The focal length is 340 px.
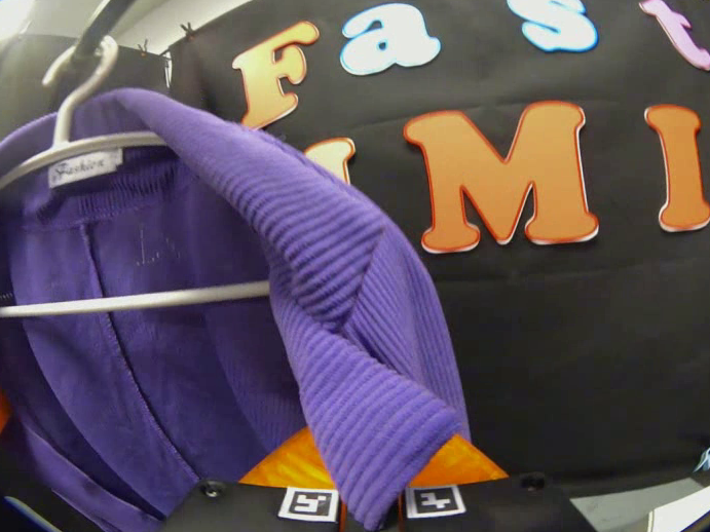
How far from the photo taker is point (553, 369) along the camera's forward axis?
0.632 m

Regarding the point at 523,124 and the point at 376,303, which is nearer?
the point at 376,303

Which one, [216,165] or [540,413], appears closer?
[216,165]

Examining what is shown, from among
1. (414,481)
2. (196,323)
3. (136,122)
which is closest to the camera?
(414,481)

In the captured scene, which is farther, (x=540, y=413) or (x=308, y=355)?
(x=540, y=413)

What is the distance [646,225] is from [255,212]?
748mm

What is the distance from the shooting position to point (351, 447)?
7.8 centimetres

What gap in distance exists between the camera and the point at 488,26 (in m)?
0.541

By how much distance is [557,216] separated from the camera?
56.7 cm

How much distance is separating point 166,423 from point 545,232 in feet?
2.267

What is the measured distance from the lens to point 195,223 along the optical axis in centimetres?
16.1

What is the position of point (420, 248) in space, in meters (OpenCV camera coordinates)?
(0.144, -0.044, 0.708)

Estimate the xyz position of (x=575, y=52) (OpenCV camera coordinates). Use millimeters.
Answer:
(503, -553, 462)

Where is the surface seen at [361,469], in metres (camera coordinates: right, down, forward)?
(0.001, 0.062, 0.072)

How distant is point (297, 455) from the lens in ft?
0.287

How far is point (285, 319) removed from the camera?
0.109 meters

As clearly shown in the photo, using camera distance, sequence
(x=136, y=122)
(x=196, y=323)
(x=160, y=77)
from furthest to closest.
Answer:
(x=160, y=77), (x=196, y=323), (x=136, y=122)

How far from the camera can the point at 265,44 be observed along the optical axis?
80.8cm

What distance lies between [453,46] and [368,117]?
0.303 m

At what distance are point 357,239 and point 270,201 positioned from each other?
3.2cm

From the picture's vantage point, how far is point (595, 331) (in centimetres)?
57.1

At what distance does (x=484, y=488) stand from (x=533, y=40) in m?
0.884

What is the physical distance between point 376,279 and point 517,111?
2.217ft
